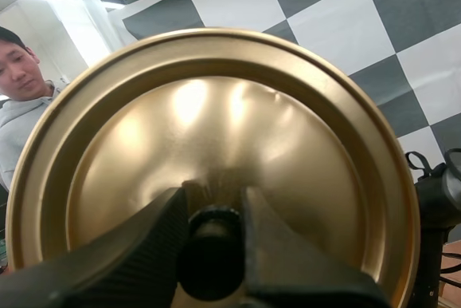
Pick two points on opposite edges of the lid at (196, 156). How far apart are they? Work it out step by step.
True span ~ 17.5 cm
Edge pixels: (30, 139), (411, 179)
Span in the image = sqrt((411 - 30)**2 + (179 - 139)**2) = 383 px
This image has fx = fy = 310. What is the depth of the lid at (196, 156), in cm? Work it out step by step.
Distance from the camera = focal length * true span / span in the image = 310 * 17.5 / 383 = 14.2 cm
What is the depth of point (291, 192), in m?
0.145
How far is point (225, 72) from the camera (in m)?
0.149
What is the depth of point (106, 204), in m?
0.143
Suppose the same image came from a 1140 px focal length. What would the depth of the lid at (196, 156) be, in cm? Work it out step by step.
Distance from the camera = focal length * true span / span in the image = 1140 * 17.5 / 383 = 52.1 cm
